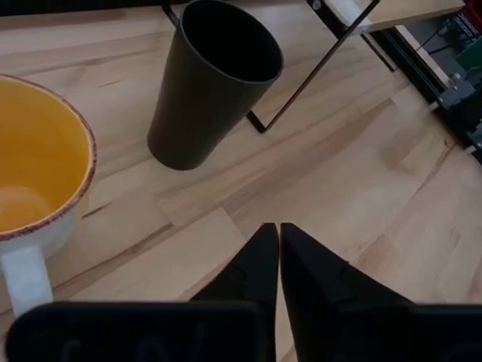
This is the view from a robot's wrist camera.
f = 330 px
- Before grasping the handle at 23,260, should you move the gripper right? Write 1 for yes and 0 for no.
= 0
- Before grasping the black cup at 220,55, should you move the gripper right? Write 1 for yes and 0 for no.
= 0
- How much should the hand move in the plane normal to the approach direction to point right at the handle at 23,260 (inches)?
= 4.3 left; 0.9 down
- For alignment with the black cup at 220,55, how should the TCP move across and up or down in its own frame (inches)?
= 1.4 left; 2.5 up
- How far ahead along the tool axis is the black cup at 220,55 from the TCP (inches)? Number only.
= 7.1
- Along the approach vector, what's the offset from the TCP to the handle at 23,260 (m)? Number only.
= 0.023
